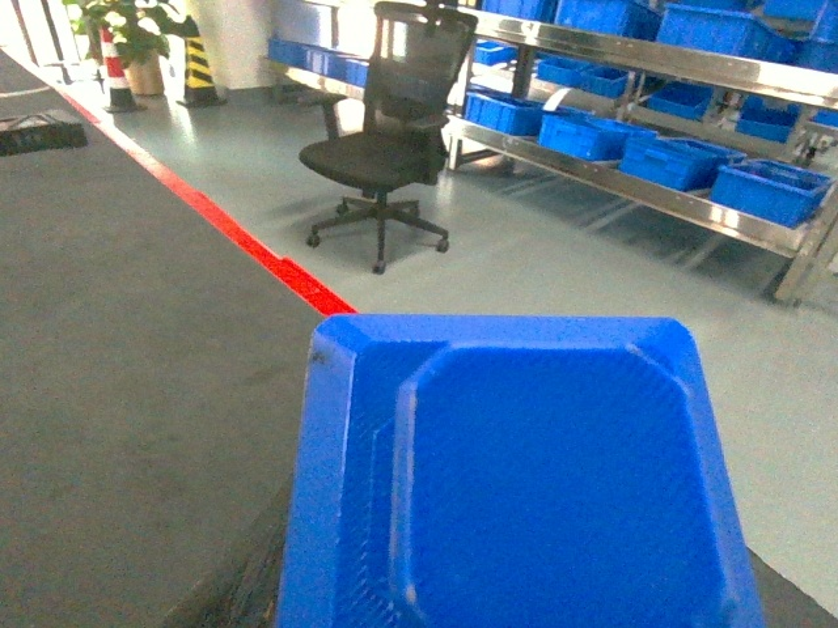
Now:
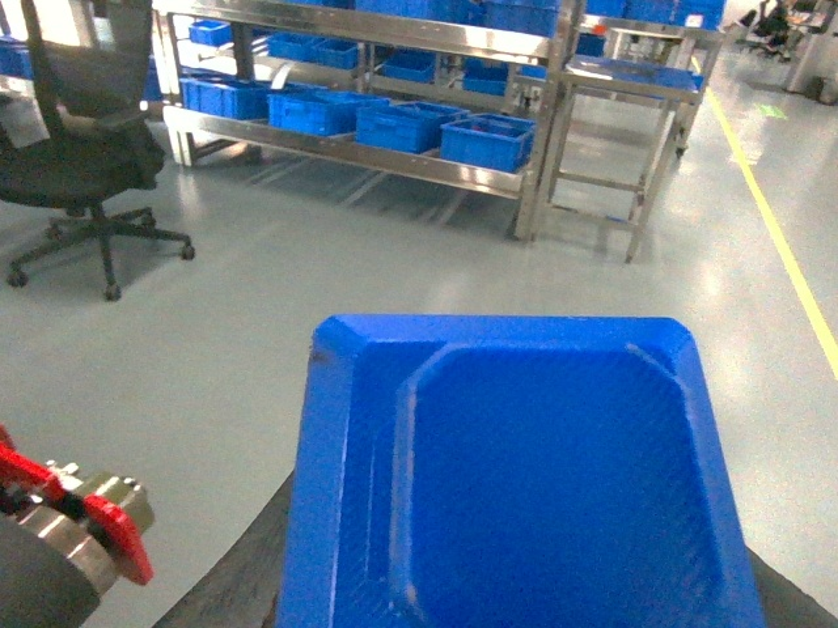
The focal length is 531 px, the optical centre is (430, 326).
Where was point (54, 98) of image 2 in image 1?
[376, 100]
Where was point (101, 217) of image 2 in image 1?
[382, 202]
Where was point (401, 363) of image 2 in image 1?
moved
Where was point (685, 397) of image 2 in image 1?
on the gripper
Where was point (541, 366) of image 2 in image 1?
on the gripper
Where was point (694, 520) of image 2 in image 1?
on the gripper
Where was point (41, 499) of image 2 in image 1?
hidden
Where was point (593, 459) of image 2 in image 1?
on the gripper
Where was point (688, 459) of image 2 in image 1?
on the gripper
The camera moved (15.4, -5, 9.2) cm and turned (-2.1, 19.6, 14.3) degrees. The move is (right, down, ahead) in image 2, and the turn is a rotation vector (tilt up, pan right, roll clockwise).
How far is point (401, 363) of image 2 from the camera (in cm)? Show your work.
Match in image 1: it moved, so can't triangulate
Depth by eye ≈ 6.4 cm
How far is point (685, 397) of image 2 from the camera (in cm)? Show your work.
Match in image 1: it moves with the camera, so can't triangulate
Depth by eye ≈ 6.2 cm
